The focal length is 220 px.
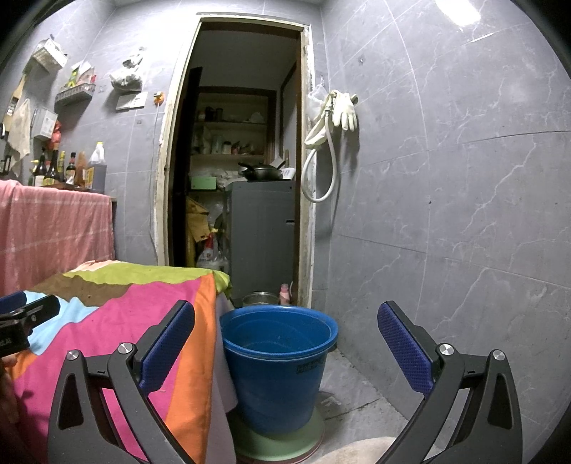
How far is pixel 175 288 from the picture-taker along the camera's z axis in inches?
15.02

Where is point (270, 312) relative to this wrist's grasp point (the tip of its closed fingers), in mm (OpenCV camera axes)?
(-35, 161, 430)

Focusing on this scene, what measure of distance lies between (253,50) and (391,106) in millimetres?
1485

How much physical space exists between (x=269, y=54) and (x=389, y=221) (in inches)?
69.97

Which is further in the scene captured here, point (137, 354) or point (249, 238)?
point (249, 238)

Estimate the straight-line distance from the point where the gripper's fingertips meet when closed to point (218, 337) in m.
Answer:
0.271

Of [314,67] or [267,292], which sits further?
[267,292]

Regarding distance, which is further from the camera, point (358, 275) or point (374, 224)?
point (358, 275)

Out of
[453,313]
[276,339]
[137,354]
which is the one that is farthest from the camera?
[276,339]

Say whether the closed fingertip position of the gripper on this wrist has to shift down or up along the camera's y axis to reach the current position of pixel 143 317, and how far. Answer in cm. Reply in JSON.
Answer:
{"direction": "down", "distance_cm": 8.3}

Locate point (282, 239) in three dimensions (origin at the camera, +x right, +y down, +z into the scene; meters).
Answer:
(-0.006, 0.010, 1.411)

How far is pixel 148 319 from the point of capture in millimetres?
264

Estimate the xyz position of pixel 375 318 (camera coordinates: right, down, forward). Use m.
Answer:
(0.340, 0.296, 0.718)

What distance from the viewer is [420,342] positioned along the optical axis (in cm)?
7.0

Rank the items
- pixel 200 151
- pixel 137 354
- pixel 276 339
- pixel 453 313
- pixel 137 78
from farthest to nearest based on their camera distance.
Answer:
pixel 200 151 → pixel 137 78 → pixel 276 339 → pixel 453 313 → pixel 137 354

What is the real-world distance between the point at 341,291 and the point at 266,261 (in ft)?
1.890

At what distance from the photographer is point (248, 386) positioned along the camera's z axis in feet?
1.154

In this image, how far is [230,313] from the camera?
1.650 feet

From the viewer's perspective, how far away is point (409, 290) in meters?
0.574

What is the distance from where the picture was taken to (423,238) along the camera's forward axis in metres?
0.526

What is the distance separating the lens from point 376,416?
0.512 m

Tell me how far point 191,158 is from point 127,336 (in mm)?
2099

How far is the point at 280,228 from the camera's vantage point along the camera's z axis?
1.402m

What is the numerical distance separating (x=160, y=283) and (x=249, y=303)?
93.2 centimetres

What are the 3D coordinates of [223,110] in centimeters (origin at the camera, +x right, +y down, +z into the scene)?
(-64.5, -137.2, 202.2)

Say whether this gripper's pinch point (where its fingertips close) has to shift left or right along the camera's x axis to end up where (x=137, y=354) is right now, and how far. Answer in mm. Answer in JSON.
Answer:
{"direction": "left", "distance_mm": 56}

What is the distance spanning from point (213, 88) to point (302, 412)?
2.665 m
